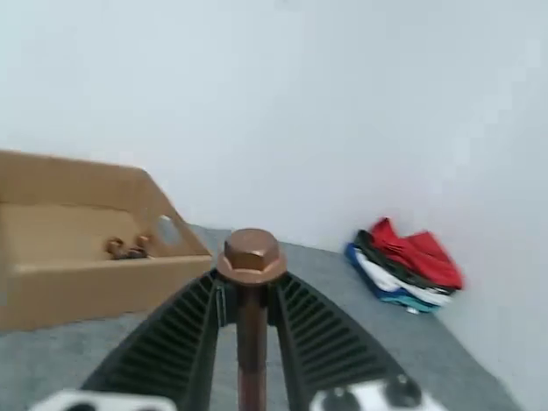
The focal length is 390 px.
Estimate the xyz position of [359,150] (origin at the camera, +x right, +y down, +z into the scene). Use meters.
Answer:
(0.146, -0.094, 0.674)

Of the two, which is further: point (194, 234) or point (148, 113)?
point (148, 113)

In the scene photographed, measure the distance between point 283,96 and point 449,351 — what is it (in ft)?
1.617

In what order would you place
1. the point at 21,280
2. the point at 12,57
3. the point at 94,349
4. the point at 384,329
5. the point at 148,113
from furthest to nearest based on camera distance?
the point at 384,329 → the point at 148,113 → the point at 12,57 → the point at 94,349 → the point at 21,280

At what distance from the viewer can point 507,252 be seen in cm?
67.8

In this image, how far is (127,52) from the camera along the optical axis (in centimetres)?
44.9

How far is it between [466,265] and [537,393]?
22.4 cm

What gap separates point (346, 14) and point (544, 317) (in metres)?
0.544

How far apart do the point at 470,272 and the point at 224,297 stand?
721 millimetres

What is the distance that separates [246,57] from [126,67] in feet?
0.484

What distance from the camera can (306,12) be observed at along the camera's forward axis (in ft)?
1.670

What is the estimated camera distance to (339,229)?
76.3 cm

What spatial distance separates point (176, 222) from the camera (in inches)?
18.92

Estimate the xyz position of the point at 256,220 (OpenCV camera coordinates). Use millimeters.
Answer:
(-30, 25, 665)

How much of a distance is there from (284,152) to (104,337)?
0.368m

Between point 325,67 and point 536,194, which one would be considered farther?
point 536,194

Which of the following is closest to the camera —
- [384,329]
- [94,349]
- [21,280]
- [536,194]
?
[21,280]

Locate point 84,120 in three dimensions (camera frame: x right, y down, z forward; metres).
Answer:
(-0.224, -0.101, 0.470)

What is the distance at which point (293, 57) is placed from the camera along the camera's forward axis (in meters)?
0.534

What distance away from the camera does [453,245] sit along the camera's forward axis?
76.3 cm

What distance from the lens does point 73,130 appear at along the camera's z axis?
47.0cm

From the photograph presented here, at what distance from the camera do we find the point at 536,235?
646 millimetres

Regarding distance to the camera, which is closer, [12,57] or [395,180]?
[12,57]
